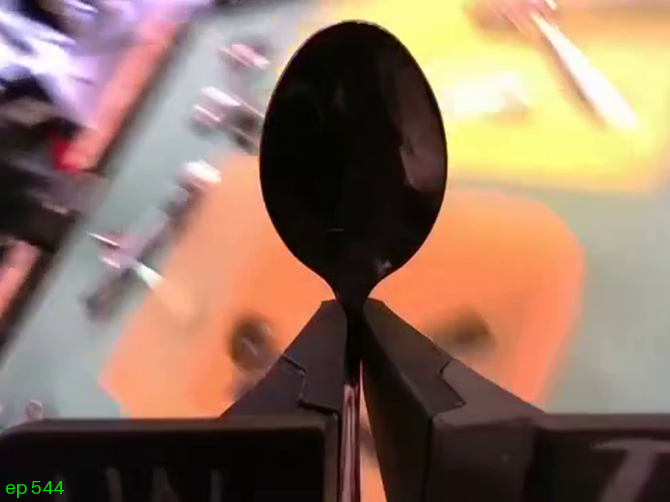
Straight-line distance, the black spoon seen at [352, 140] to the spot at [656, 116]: 10.0in.
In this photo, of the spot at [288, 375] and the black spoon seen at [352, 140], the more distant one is the black spoon seen at [352, 140].
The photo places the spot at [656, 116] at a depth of 10.6in.
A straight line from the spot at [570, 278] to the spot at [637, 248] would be 1.4in long.
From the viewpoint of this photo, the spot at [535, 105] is 12.3in away.
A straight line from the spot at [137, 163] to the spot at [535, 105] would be 19.7in long.
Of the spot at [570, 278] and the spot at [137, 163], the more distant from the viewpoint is the spot at [137, 163].
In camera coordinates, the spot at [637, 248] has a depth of 9.8in.
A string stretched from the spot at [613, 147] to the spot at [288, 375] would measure 11.1in.
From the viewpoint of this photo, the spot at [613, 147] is 10.9in away.
